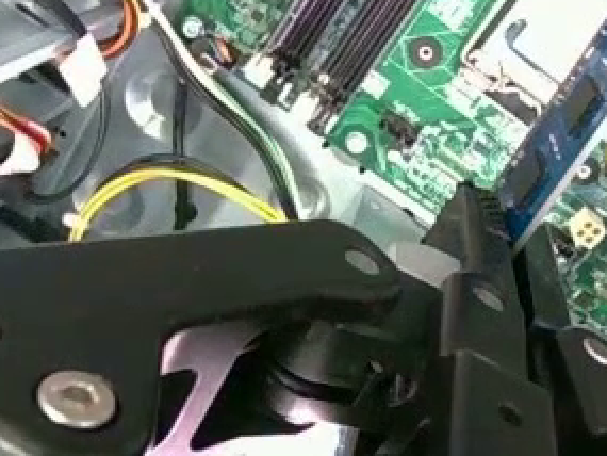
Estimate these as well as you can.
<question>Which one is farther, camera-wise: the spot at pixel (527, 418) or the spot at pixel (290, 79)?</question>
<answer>spot at pixel (290, 79)</answer>
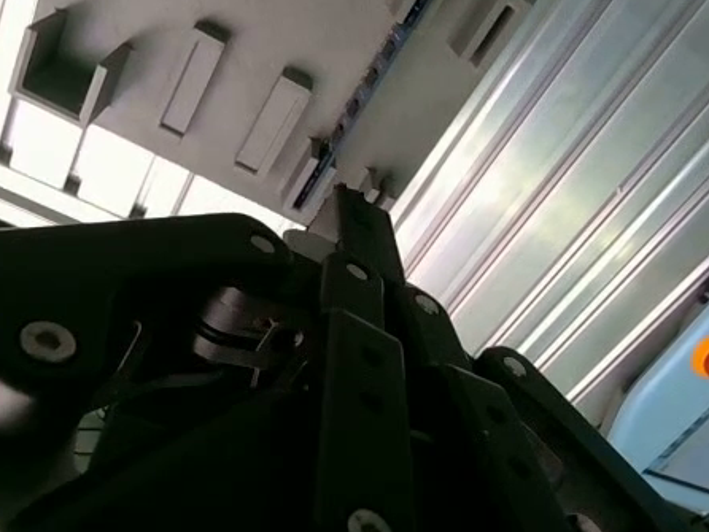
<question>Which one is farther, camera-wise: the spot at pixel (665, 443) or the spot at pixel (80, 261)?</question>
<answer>spot at pixel (665, 443)</answer>
